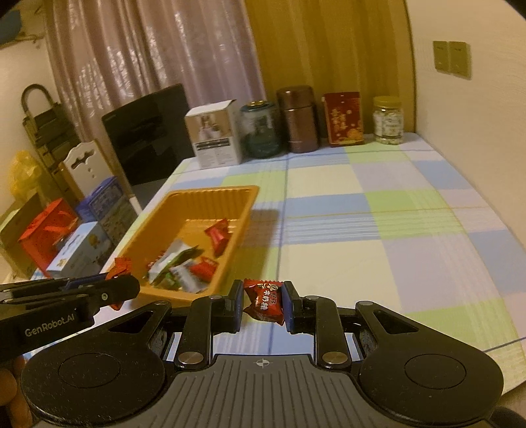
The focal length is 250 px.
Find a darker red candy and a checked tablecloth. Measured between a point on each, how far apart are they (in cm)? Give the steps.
Darker red candy: pixel (264, 298), depth ≈ 12.2 cm
Checked tablecloth: pixel (378, 230), depth ≈ 39.7 cm
Difference across the image ≈ 20.5 cm
Depth difference = 39.7 - 12.2 = 27.5 cm
Total distance = √(difference across the image² + depth difference²) = √(20.5² + 27.5²) = 34.3 cm
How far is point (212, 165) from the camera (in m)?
0.743
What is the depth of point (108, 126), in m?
0.870
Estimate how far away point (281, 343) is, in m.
0.282
